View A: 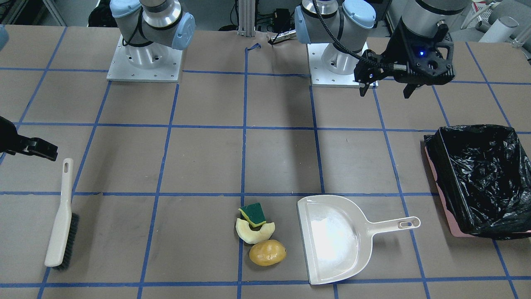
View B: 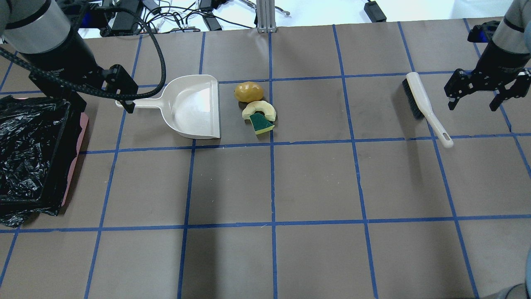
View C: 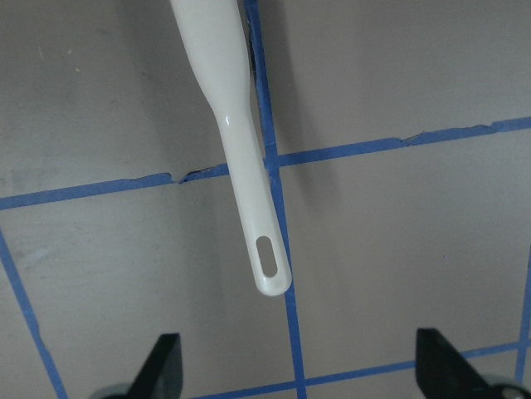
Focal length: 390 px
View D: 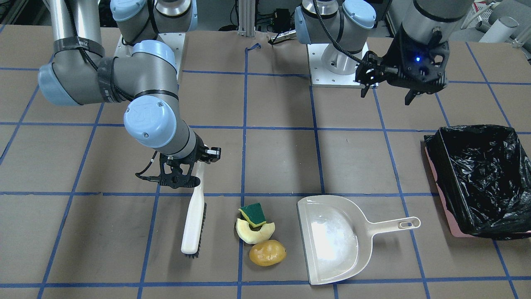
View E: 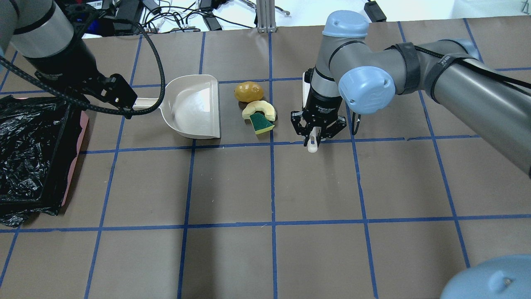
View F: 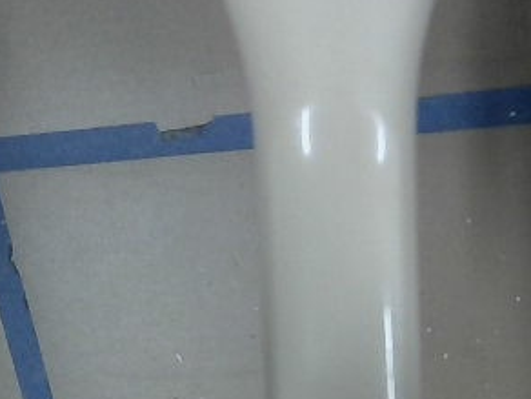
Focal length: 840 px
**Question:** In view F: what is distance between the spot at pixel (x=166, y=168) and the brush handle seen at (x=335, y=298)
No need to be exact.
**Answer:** 130 millimetres

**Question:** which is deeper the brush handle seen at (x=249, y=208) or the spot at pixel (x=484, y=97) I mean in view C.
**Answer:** the spot at pixel (x=484, y=97)

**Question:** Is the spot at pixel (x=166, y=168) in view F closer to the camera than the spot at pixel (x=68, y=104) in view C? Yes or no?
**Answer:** yes

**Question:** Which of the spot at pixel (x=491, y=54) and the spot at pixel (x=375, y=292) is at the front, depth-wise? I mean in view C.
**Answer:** the spot at pixel (x=491, y=54)

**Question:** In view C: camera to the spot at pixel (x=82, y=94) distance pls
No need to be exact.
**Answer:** 289 millimetres

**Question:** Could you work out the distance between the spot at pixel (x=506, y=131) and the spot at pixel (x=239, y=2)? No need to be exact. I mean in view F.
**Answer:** 124 millimetres

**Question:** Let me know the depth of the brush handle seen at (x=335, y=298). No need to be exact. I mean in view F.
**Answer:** 114 millimetres

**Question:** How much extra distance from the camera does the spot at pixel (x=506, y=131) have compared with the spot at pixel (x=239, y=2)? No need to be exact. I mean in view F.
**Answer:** 105 millimetres

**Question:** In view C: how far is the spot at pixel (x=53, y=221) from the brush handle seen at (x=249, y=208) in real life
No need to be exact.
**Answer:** 184 millimetres

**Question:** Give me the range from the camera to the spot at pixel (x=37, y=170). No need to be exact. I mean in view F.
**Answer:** 241 millimetres

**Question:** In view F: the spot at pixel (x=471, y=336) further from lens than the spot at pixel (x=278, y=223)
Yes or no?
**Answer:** yes

